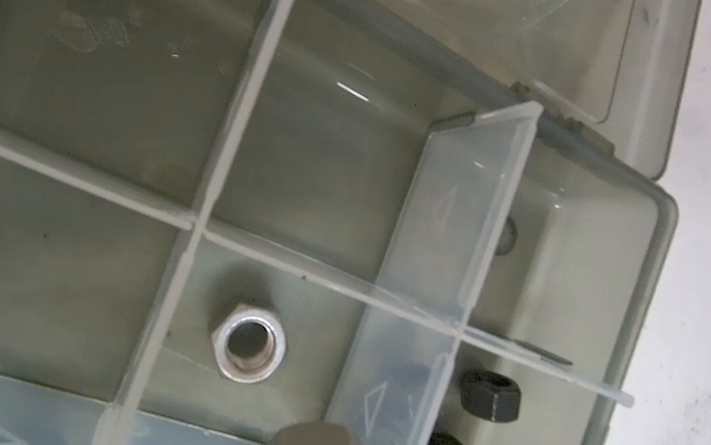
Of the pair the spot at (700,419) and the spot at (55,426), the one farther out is the spot at (700,419).
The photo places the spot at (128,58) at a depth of 14cm.
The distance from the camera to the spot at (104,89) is 13cm.
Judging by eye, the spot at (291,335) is 16cm from the camera.
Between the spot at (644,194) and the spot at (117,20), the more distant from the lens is the spot at (644,194).
